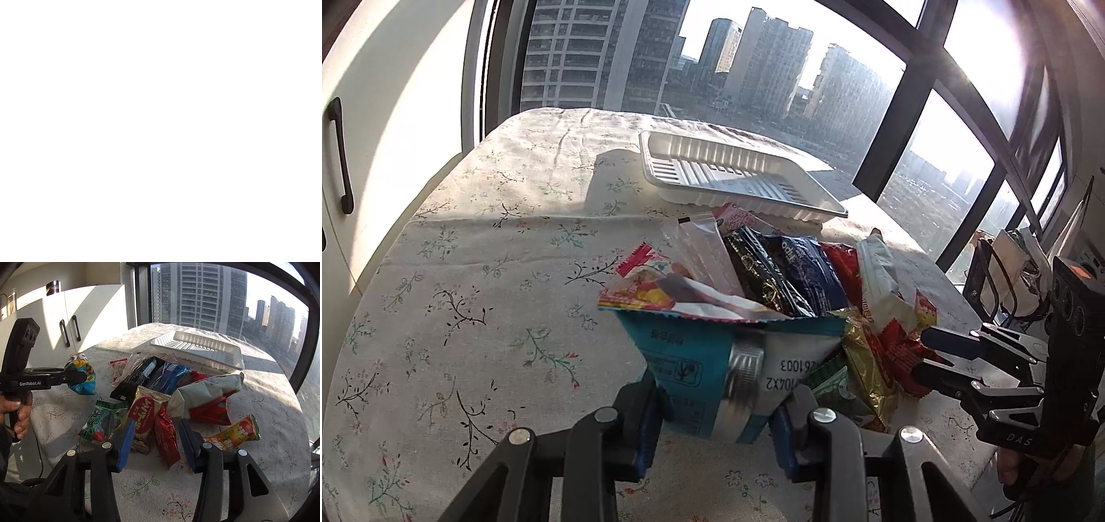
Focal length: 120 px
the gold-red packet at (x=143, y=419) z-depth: 14.9 centimeters
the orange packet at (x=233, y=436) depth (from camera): 13.4 centimeters
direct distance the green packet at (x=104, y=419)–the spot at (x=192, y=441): 13.4 centimeters
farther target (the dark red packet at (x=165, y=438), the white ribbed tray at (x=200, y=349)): the white ribbed tray
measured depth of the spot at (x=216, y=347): 40.8 centimeters
